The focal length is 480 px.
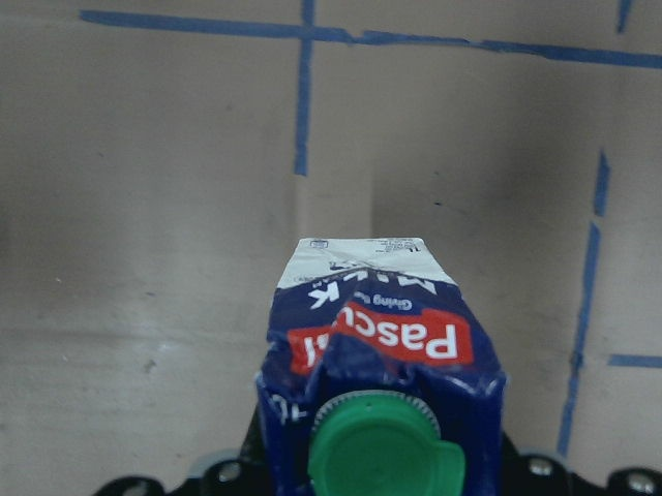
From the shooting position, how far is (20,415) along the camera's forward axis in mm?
396

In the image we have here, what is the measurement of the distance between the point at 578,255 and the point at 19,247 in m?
0.440

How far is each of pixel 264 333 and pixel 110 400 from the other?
0.140 m

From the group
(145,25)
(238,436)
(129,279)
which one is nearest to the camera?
(145,25)

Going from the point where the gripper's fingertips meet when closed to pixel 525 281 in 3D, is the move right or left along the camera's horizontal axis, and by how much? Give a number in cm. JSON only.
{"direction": "right", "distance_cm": 14.3}

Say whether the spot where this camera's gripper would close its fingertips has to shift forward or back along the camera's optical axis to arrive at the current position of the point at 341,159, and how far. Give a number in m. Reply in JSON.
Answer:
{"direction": "forward", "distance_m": 0.205}

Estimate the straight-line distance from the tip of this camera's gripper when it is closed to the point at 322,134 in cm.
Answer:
24.8

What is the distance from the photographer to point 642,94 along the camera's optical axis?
0.360 metres

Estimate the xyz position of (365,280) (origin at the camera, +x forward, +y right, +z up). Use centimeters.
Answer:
(16.0, 1.1, -1.0)

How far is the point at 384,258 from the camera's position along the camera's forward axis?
7.95 inches

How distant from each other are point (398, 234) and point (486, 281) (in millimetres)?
81

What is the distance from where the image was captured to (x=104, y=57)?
0.349 metres

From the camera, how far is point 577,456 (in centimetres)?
41.4

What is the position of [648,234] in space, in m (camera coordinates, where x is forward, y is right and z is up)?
(0.380, 0.251, 0.012)

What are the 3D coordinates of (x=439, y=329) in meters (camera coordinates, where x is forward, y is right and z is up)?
(0.130, 0.029, -0.022)

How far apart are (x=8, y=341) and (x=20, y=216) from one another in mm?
103

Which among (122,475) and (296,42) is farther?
(122,475)

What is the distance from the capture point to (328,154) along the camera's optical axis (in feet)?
1.195

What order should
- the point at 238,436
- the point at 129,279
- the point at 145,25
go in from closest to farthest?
1. the point at 145,25
2. the point at 129,279
3. the point at 238,436

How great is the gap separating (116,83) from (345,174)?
0.182 metres

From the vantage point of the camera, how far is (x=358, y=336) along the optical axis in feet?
0.414

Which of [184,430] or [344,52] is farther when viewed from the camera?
[184,430]

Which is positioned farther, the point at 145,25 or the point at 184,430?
the point at 184,430

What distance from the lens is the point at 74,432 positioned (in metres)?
0.400

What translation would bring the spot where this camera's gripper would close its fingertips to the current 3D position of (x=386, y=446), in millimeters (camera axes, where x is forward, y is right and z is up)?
(-54, 0, 14)

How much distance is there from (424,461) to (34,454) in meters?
0.420

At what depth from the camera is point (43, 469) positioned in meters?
0.405
